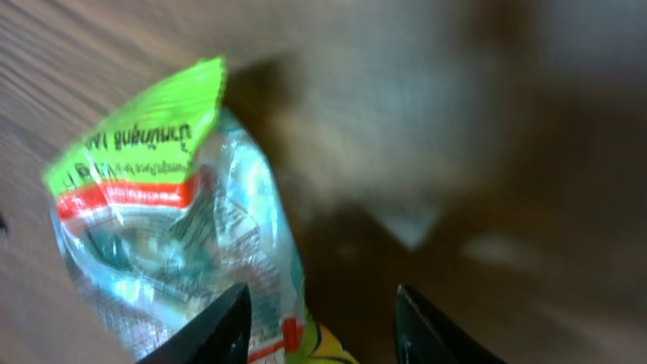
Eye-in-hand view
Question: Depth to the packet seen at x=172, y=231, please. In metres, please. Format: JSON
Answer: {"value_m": 0.096}

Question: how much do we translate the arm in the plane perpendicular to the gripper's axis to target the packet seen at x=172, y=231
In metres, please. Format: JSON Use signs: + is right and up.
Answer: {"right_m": -0.043, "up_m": 0.018}

